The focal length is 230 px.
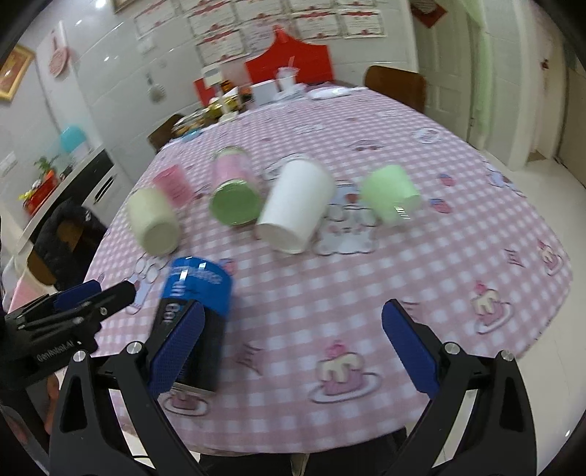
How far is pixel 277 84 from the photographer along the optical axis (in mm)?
781

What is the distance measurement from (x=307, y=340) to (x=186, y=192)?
1.087 feet

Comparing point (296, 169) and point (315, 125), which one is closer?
point (296, 169)

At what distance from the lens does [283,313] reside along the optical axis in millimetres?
201

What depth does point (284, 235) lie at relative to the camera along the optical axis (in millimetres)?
220

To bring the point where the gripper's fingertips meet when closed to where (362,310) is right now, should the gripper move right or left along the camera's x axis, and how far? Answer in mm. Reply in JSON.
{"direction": "right", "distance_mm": 61}

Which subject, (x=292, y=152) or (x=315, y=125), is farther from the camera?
(x=315, y=125)

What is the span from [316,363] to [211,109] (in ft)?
3.203

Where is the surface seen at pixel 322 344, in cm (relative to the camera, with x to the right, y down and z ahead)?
(2.5, 8.9, 17.3)

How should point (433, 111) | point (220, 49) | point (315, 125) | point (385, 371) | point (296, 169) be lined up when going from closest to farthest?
point (385, 371) < point (296, 169) < point (315, 125) < point (220, 49) < point (433, 111)

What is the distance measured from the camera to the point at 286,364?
0.551ft

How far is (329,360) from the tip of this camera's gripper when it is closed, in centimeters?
7.7

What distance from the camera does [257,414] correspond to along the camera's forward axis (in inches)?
5.51

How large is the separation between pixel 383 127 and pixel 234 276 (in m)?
0.424

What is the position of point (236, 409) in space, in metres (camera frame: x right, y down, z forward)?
(-0.047, 0.143, 0.145)

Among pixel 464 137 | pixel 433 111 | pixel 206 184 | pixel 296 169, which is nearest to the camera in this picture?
pixel 296 169

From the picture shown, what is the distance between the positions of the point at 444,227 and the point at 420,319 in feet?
0.393

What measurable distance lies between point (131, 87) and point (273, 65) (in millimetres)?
890

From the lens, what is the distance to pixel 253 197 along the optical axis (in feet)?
0.889

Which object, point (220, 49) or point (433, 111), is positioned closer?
point (220, 49)

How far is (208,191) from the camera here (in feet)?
1.278

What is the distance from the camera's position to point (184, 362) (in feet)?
0.276

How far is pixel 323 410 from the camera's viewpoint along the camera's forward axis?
13.4cm

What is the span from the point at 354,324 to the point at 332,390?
0.060 m

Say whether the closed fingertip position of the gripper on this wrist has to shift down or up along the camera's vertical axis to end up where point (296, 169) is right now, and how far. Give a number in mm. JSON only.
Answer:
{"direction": "up", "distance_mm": 111}

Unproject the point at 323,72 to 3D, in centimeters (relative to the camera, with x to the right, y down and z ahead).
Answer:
(15.7, -82.4, 89.9)

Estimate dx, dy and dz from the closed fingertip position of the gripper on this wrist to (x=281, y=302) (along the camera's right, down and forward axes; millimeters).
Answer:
(-11, 25, 81)
